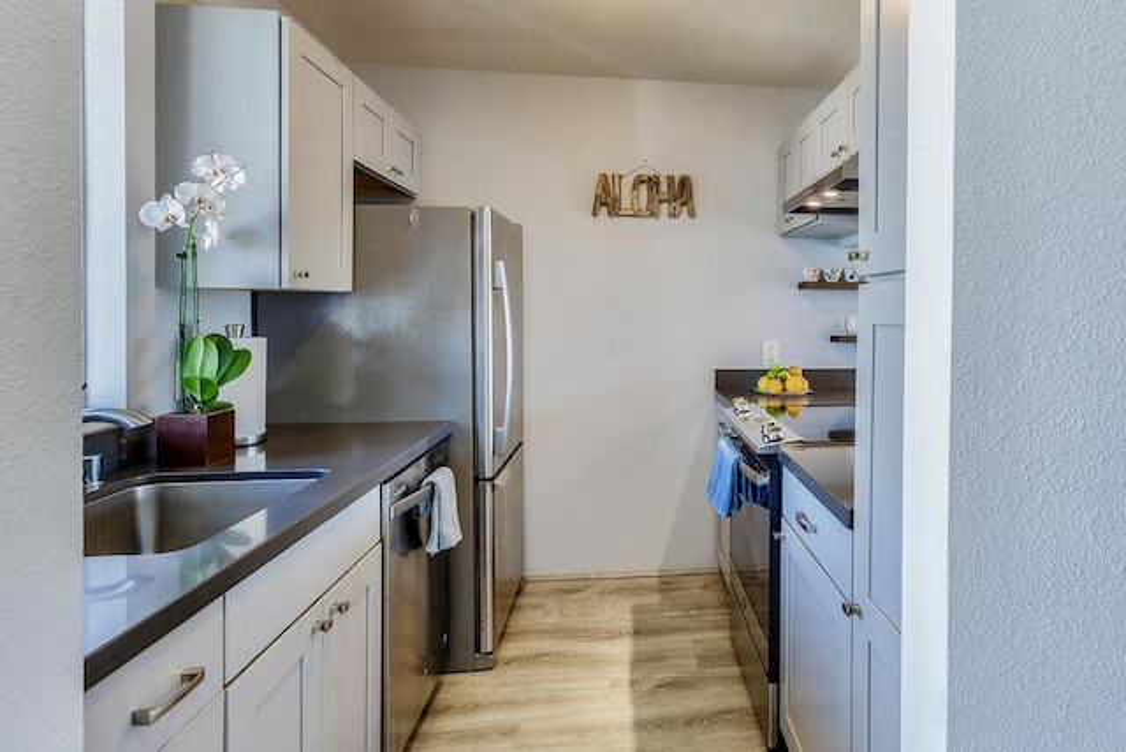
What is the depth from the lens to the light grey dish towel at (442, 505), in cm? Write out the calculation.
Opposite edges: (441, 466), (444, 551)
Actual size across the line of sight ≈ 26.4 cm
Apparent size = √((444 - 441)² + (551 - 466)²) = 85 px
Focal length ≈ 610 px
Depth = focal length · actual size / apparent size = 610 · 26.4 / 85 = 189.5 cm
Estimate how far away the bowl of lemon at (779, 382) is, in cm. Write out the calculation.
Opposite edges: (754, 386), (811, 387)
Actual size across the line of sight ≈ 27.2 cm
Apparent size = √((811 - 754)² + (387 - 386)²) = 57 px
Depth = focal length · actual size / apparent size = 610 · 27.2 / 57 = 291.1 cm
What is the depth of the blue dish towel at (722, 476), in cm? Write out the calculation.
Opposite edges: (725, 435), (723, 517)
Actual size across the line of sight ≈ 28.3 cm
Apparent size = √((725 - 723)² + (517 - 435)²) = 82 px
Depth = focal length · actual size / apparent size = 610 · 28.3 / 82 = 210.5 cm
